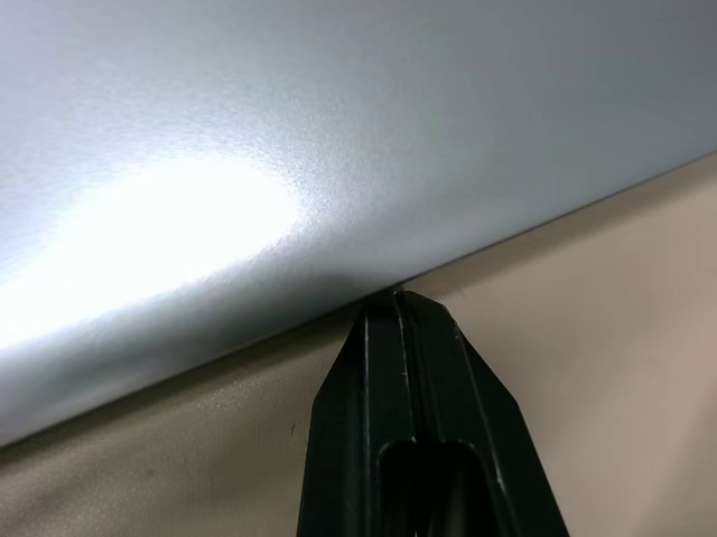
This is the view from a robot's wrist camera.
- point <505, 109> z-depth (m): 0.086
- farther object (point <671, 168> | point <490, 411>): point <671, 168>
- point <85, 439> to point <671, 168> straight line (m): 0.137
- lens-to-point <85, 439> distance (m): 0.081
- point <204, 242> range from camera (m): 0.077
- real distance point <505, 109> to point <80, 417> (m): 0.100
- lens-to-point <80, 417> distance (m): 0.080
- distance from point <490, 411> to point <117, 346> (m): 0.064
